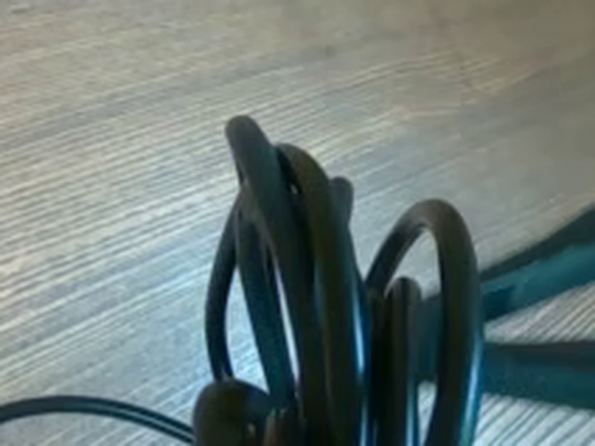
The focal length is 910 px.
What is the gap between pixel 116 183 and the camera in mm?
362

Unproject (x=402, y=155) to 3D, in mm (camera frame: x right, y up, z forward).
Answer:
(55, 34, 463)

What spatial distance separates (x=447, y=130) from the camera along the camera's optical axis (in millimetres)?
492

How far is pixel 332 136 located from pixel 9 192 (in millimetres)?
161

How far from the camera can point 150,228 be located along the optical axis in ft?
1.191

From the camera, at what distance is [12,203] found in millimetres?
335

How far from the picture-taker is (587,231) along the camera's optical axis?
0.161 metres

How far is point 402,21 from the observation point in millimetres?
501

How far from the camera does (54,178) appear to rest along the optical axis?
1.139ft

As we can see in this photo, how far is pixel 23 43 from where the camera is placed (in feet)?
1.179

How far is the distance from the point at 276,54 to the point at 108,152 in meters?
0.109

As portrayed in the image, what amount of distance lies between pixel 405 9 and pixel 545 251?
14.44 inches

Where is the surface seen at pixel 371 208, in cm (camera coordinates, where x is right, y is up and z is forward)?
(3.7, 0.7, 43.7)

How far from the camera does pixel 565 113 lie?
1.857 ft

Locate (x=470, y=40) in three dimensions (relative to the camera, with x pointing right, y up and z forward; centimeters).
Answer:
(10.2, 10.7, 53.3)
